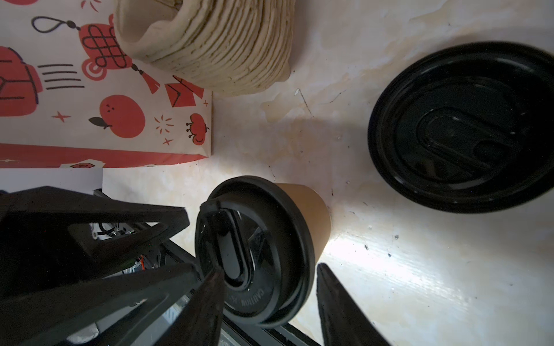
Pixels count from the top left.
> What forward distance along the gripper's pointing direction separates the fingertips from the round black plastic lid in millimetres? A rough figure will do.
15
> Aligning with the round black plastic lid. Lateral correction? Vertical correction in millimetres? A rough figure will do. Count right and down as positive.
-9, -1
